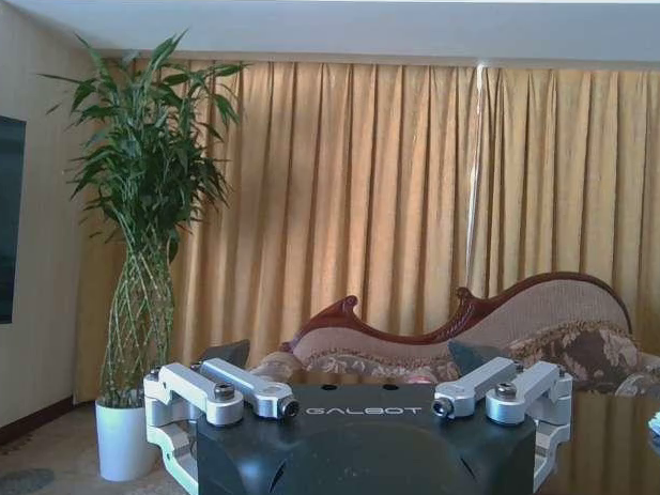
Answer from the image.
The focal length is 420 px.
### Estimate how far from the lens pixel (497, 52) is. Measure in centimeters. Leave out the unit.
238.4

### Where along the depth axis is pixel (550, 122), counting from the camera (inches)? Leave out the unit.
104.9

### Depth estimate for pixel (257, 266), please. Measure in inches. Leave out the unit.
107.7

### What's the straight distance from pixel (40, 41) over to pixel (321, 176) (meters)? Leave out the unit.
1.747

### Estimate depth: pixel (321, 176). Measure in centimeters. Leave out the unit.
272.4

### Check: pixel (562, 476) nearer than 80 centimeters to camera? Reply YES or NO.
YES

